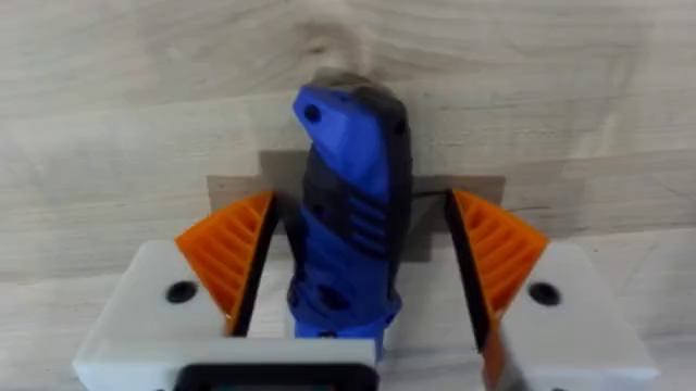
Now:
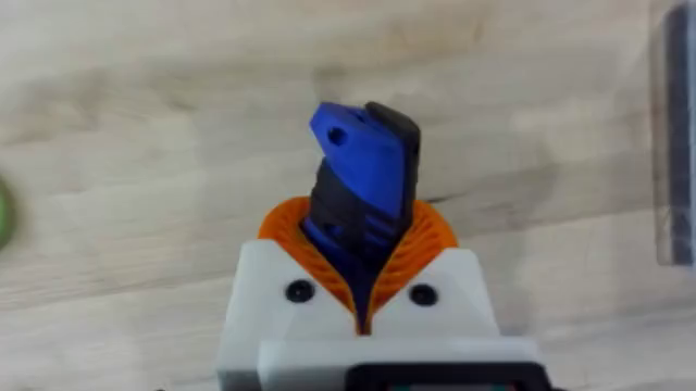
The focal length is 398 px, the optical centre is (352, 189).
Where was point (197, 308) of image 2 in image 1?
[87, 300]
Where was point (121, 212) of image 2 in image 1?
out of view
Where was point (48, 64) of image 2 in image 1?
out of view
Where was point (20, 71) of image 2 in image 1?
out of view
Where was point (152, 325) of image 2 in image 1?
[27, 315]
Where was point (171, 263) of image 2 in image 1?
[31, 244]
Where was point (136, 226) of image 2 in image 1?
out of view
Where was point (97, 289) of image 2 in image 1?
out of view
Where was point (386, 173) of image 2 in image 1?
moved
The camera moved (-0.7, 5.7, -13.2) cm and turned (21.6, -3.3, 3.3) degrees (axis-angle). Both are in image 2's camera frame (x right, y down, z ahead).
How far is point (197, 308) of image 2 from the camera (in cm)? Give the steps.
Same point in image 1: (87, 300)
Lens distortion: small
Corrected for the turn = (87, 300) rotated by (-21.6, 3.3, -3.3) degrees = (80, 500)
Disparity in y = 500 - 308 = 192 px
Pixels from centre = 500 - 189 = 311 px
Depth = (focal length × move down - pixels from centre × move ahead) / disparity = (398 × 5.7 - 311 × (-13.2)) / 192 = (2268.6 - (-4105.2)) / 192 = 6373.8 / 192 = 33.2 cm
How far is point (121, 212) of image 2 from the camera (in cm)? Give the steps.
Same point in image 1: out of view, so can't triangulate
Estimated depth ≈ 32.4 cm
